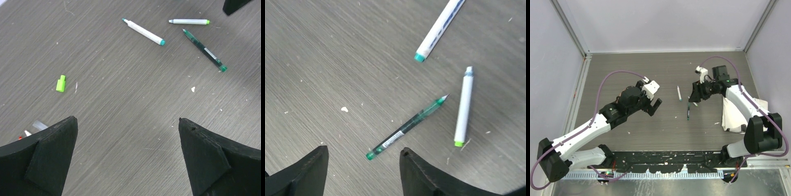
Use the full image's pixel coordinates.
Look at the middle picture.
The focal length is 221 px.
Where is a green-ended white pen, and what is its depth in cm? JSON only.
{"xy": [463, 107], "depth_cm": 22.3}
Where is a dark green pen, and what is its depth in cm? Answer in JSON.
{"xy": [407, 128], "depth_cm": 25.0}
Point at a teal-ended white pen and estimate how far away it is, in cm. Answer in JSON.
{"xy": [438, 28], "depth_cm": 22.4}
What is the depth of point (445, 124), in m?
0.239
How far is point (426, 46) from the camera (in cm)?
23.0
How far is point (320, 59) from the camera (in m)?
0.300
